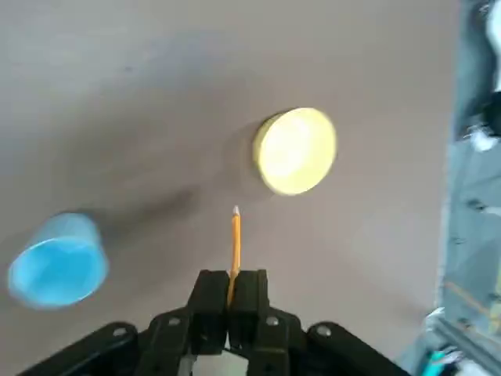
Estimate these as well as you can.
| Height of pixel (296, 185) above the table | 33 mm |
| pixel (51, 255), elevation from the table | 15 mm |
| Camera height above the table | 382 mm |
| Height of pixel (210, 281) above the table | 277 mm |
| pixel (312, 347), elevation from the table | 326 mm |
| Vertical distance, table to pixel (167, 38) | 0 mm |
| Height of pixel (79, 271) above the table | 43 mm |
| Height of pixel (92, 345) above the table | 303 mm |
